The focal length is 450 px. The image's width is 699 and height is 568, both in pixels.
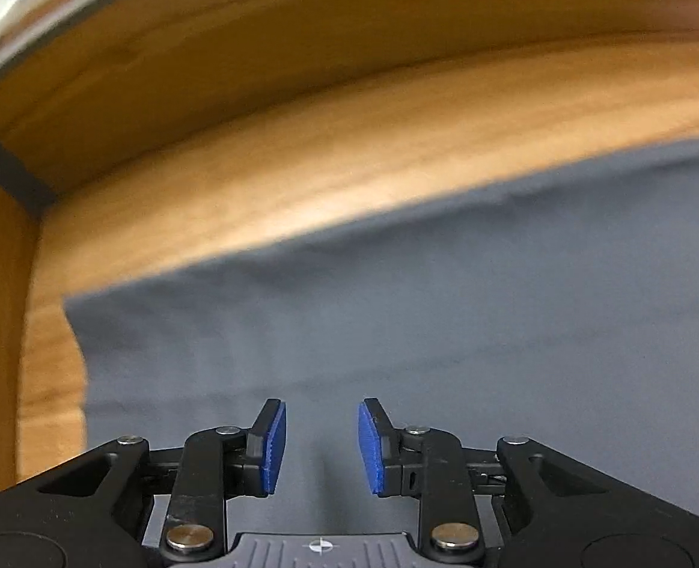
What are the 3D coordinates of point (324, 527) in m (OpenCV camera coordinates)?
(-0.010, 0.106, 0.177)

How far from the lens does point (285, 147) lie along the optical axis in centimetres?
27.9

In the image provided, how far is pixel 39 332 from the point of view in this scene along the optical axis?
262 mm

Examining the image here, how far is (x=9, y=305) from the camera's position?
28.3cm

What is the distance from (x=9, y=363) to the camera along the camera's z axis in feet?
0.876

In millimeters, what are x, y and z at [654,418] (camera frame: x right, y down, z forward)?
(138, 58, 161)

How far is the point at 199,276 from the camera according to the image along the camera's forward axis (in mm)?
232

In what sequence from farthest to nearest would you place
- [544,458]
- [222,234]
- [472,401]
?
[222,234], [472,401], [544,458]

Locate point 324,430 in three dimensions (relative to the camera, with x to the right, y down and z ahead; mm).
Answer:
(-11, 65, 194)

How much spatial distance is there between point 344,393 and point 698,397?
0.170 meters

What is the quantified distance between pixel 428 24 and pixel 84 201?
0.949ft

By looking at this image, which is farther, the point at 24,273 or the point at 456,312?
the point at 24,273

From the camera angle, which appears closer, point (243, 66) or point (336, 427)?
point (336, 427)

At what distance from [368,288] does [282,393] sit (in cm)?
6.2

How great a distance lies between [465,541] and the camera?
60 millimetres

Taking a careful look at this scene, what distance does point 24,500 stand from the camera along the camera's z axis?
5.8cm

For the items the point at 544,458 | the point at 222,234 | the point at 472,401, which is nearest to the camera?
the point at 544,458

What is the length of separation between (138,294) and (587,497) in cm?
23.7

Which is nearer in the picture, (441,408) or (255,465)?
(255,465)

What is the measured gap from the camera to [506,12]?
0.889ft

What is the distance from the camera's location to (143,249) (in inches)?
10.51

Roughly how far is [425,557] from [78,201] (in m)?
0.353

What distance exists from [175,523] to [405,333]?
14.6cm
